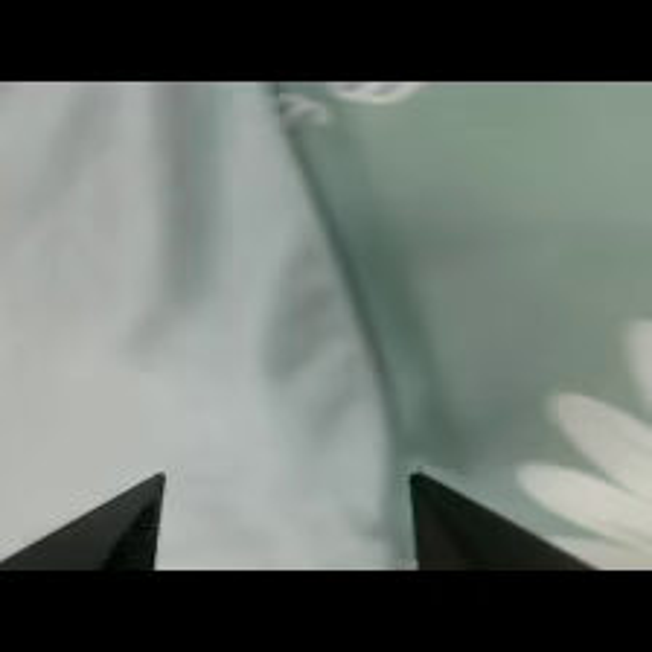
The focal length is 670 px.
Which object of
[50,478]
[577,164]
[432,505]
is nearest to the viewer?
[577,164]

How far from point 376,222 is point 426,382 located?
4.0 cm

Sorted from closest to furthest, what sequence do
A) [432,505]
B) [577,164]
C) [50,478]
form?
[577,164] → [432,505] → [50,478]

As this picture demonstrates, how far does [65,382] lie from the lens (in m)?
0.23

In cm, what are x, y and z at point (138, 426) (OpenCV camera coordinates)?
(-4.9, 2.2, 22.4)

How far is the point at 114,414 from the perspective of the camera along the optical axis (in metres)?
0.23

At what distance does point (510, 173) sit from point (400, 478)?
8.3 cm

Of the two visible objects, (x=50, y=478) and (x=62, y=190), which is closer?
(x=62, y=190)

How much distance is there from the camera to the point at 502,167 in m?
0.13

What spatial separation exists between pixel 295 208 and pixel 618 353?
78 mm

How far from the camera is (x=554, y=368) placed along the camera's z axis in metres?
0.15

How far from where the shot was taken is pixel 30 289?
0.22 m

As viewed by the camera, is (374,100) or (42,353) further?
(42,353)

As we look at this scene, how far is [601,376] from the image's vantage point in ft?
0.47

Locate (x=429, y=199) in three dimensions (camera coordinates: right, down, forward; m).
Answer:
(0.032, -0.035, 0.144)

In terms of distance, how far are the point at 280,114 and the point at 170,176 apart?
3.6cm

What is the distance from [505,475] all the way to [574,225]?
0.06 metres

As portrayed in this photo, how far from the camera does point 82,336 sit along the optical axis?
0.22m

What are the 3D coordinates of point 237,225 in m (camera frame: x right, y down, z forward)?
(-0.012, -0.035, 0.169)

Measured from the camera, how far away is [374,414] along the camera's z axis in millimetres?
170

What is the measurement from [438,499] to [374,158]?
88mm

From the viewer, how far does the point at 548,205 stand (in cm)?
13.3

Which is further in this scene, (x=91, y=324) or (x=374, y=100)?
(x=91, y=324)
